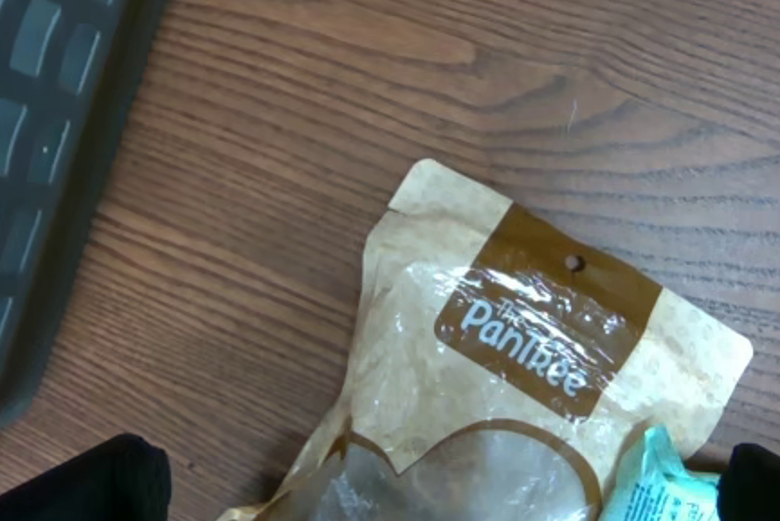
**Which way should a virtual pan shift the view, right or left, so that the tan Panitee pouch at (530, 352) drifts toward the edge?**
left

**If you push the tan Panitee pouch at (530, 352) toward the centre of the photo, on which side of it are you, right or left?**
right

